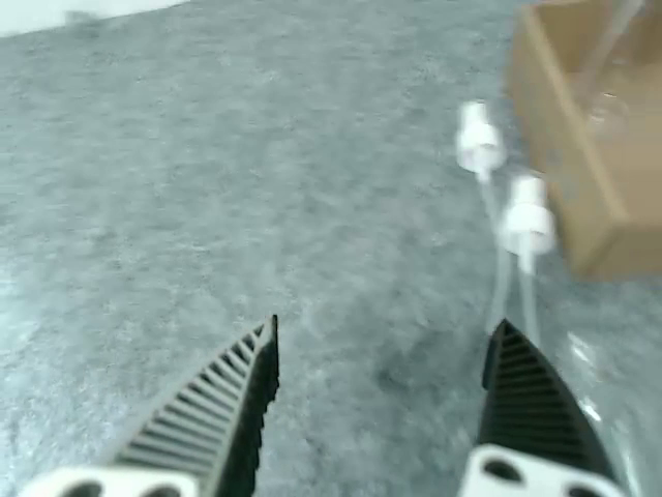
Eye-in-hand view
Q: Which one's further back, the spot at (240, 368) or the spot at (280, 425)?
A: The spot at (280, 425).
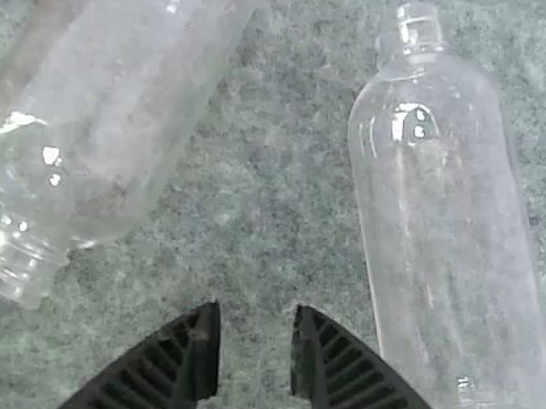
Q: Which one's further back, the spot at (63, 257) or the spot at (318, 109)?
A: The spot at (318, 109).
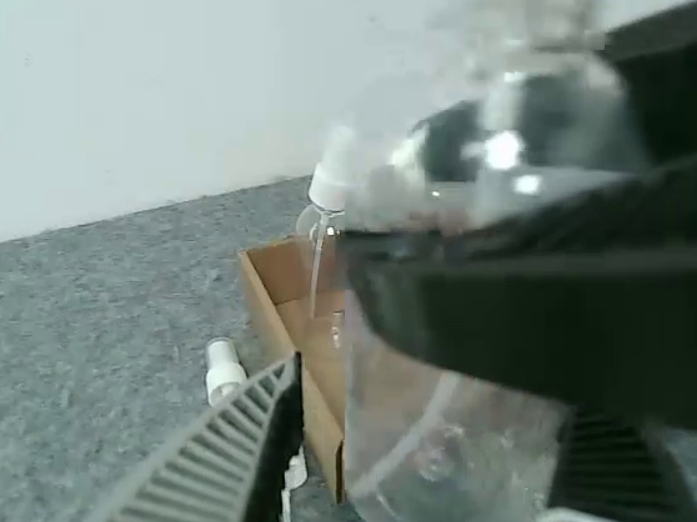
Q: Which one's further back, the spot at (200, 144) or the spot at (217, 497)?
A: The spot at (200, 144).
